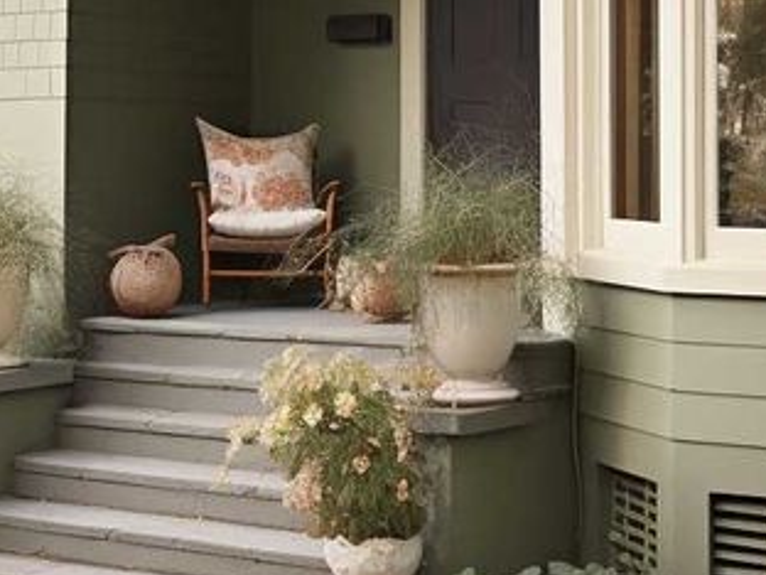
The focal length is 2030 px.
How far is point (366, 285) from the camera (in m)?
8.508
